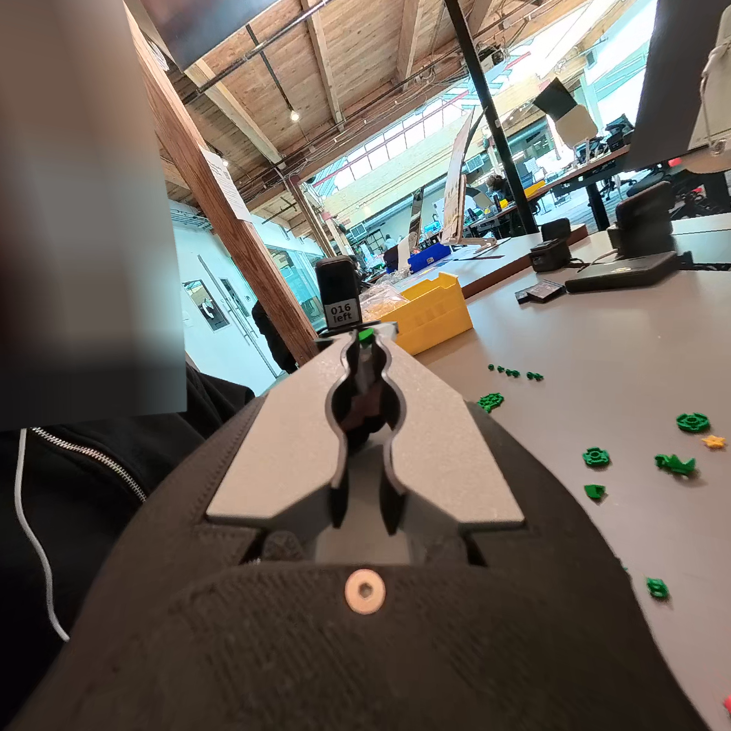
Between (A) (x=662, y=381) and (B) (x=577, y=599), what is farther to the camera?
(A) (x=662, y=381)

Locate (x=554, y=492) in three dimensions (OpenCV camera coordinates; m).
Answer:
(0.040, 0.027, 0.069)

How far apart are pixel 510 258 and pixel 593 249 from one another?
0.232 meters

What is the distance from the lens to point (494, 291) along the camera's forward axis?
78.8 cm

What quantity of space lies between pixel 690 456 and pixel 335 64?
5.638 metres

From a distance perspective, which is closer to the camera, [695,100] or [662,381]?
[662,381]

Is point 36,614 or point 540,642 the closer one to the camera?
point 540,642

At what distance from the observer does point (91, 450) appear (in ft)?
0.845

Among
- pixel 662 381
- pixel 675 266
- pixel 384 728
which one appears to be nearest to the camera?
pixel 384 728

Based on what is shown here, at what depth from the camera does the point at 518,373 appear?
387mm

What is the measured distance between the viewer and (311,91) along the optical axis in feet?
14.631

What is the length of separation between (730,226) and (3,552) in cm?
83.6

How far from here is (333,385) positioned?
99 millimetres

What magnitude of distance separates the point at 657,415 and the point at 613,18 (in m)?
7.874

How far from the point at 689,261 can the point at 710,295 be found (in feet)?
0.340

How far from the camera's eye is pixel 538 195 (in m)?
3.129

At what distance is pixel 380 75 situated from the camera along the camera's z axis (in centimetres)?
494.0

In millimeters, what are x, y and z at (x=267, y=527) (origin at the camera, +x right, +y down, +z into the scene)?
(-19, 31, 63)

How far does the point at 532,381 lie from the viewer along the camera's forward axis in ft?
1.195

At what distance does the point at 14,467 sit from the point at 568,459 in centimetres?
38.5

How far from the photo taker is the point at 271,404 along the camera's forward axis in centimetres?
9.2

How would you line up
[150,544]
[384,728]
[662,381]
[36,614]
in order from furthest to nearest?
[662,381] > [36,614] > [150,544] > [384,728]

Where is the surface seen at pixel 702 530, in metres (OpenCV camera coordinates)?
(0.171, 0.084, 0.165)
